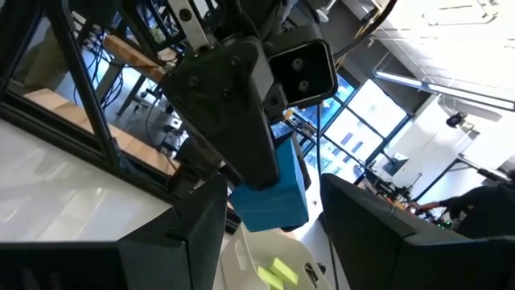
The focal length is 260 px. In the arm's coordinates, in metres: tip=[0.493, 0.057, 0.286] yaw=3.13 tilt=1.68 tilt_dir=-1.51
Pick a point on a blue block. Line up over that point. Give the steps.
Blue block: at (270, 209)
Going straight down, the gripper lands at: (281, 187)
Error right in the image ≈ 0.003 m
Error up in the image ≈ 0.001 m
Image right, in the arm's axes = (cos(yaw), sin(yaw)) = (cos(3.13), sin(3.13)) = (-1.000, 0.012)
Image up, in the arm's axes = (-sin(yaw), cos(yaw)) = (-0.012, -1.000)
Move = error right × image right + error up × image up = 0.003 × (-1.000, 0.012) + 0.001 × (-0.012, -1.000) = (-0.003, -0.001) m
New position = tip + move = (0.493, 0.057) + (-0.003, -0.001) = (0.490, 0.056) m
Length of the move = √((-0.003)² + (-0.001)²) = 0.003 m
Already lined up (within 0.02 m)? 0.003 < 0.02, so yes
